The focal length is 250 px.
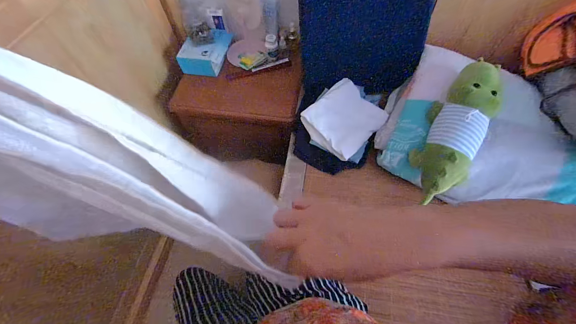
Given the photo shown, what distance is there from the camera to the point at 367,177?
742 millimetres

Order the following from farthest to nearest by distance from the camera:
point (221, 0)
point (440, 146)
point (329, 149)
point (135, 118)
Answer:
1. point (221, 0)
2. point (329, 149)
3. point (440, 146)
4. point (135, 118)

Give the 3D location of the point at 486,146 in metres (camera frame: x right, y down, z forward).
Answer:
(0.550, -0.044, 0.687)

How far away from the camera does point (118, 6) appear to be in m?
0.809

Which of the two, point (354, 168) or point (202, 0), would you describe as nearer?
point (354, 168)

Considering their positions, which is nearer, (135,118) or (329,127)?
(135,118)

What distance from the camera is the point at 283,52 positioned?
1013mm

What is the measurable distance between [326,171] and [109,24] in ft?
2.722

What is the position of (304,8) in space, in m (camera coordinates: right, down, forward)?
(0.053, -0.494, 0.795)

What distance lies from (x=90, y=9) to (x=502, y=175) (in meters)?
1.247

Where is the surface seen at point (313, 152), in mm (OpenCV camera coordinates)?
(83, -32, 798)

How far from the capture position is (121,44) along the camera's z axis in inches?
33.12

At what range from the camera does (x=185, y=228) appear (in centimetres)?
21.9

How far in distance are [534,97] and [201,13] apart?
113.0 cm

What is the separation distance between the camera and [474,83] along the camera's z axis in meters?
0.612

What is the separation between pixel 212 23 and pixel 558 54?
1110 millimetres

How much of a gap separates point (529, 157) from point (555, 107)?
0.146 metres

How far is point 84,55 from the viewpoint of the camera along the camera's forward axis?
0.716 meters

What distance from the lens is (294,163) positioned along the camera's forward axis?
2.601 feet

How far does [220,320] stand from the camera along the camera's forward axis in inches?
21.67

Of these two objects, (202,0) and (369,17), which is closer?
(369,17)

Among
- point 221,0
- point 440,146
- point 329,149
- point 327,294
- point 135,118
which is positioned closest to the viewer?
point 135,118

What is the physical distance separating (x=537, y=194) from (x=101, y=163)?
919 mm
